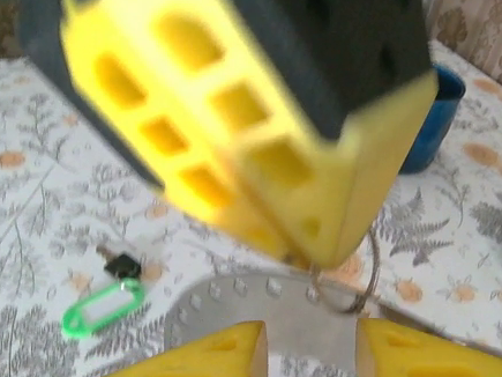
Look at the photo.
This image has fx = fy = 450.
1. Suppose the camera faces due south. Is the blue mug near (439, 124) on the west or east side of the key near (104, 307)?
west
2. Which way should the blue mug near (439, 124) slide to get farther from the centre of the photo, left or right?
right
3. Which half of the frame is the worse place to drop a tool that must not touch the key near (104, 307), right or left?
left
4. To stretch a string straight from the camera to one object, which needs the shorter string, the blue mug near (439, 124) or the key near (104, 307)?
the key
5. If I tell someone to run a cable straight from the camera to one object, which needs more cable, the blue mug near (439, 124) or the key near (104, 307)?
the blue mug
